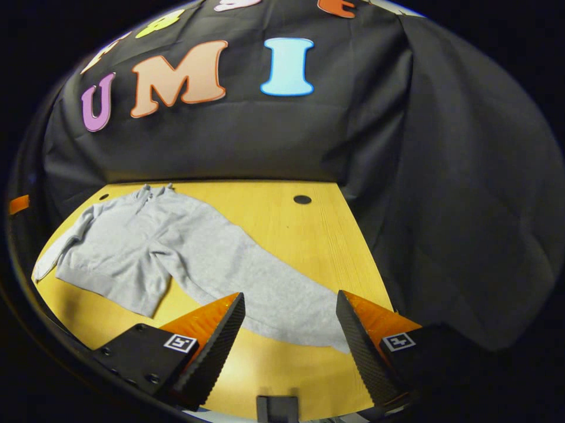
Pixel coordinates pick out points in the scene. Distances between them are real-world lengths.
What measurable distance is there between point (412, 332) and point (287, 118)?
664 mm

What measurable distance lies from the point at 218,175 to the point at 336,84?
1.899 ft

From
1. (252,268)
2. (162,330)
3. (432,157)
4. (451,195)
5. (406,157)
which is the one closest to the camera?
(162,330)

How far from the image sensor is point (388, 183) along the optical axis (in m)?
0.737

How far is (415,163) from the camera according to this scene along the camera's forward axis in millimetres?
587

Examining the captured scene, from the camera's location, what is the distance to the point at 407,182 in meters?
0.651

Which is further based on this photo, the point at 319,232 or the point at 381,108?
the point at 381,108

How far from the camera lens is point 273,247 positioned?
40.9 cm

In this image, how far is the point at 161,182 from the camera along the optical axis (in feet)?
2.252

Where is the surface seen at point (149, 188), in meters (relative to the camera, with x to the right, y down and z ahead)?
(-0.534, -0.110, 0.622)

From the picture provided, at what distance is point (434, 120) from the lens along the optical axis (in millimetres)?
425

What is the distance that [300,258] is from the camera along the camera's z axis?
38.5cm

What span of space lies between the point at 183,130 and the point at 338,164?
1.953ft

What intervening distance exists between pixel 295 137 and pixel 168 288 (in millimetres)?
613

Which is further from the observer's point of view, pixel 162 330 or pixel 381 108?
pixel 381 108

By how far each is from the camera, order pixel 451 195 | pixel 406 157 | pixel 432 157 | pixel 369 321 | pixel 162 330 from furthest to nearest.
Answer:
pixel 406 157
pixel 432 157
pixel 451 195
pixel 369 321
pixel 162 330

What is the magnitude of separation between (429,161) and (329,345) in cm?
69.9

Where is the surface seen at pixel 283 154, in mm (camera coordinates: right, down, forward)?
(2, -229, 640)

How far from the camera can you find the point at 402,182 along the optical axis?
0.684 m

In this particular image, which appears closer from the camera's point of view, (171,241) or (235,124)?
(171,241)

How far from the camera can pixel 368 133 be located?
612 mm

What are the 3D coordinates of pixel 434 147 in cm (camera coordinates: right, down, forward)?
(52.4, -26.2, 46.5)

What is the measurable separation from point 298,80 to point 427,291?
3.295ft
